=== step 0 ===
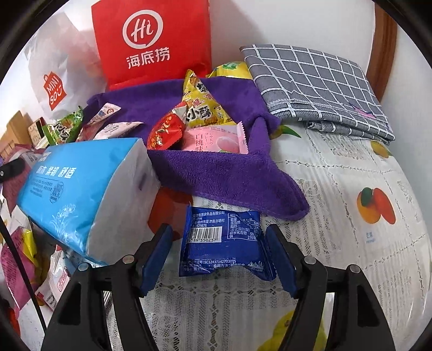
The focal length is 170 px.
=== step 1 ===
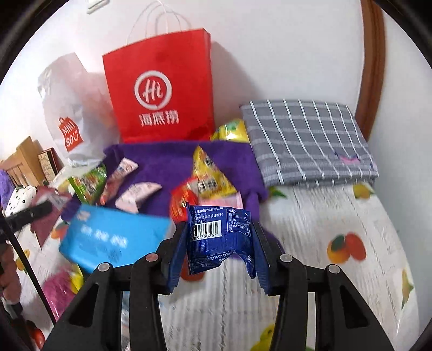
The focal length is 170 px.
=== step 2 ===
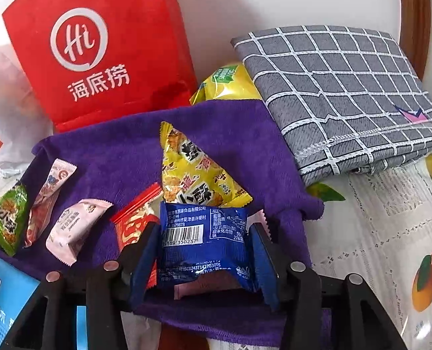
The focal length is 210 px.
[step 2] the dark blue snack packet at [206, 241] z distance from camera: 4.1 inches
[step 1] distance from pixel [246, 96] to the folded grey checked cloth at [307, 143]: 7.9 inches
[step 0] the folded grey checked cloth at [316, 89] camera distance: 9.1 inches
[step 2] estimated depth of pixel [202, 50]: 11.3 inches
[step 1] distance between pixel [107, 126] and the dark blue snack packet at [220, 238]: 16.2 inches
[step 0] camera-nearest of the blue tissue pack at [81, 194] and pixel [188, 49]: The blue tissue pack at [81, 194]
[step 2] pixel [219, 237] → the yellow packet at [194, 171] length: 2.3 inches
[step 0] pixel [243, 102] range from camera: 8.4 inches
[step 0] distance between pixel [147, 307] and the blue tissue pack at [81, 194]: 3.4 inches
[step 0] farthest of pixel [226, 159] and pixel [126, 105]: Pixel [126, 105]
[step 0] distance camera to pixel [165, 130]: 5.9 inches
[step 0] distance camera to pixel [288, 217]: 4.9 inches
